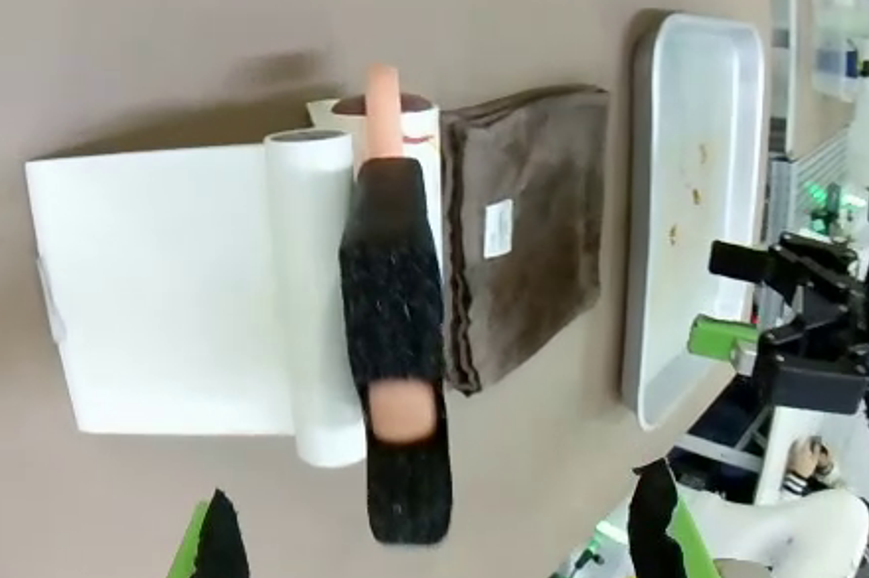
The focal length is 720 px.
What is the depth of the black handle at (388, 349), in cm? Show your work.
Actual size ≈ 2.0 cm
Opposite edges: (349, 353), (443, 344)
Size in pixels = √((443 − 349)² + (353 − 344)²) = 94 px
Depth = focal length × actual size / size in pixels = 720 × 2.0 / 94 = 15.3 cm
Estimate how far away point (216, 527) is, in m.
0.13
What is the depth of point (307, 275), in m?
0.21
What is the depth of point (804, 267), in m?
0.39
